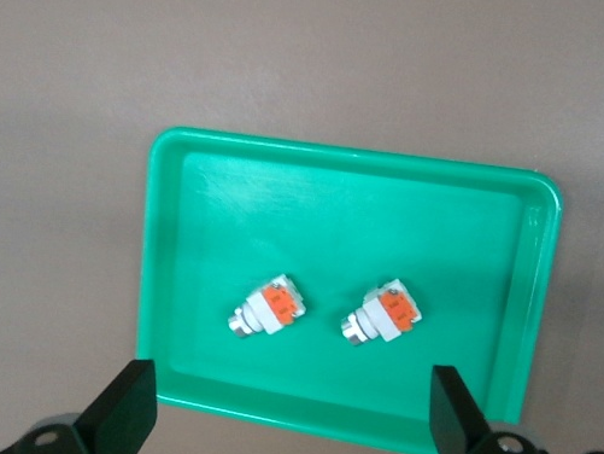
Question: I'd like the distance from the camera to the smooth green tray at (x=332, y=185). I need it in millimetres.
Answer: Roughly 402 mm from the viewpoint.

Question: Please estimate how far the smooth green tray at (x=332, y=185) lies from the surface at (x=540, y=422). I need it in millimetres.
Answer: About 278 mm apart.

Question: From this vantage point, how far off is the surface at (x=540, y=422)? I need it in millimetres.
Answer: Maybe 404 mm.

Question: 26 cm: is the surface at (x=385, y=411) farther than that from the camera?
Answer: yes

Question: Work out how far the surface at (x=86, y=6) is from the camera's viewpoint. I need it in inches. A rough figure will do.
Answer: 16 in from the camera.

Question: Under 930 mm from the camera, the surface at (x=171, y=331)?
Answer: yes

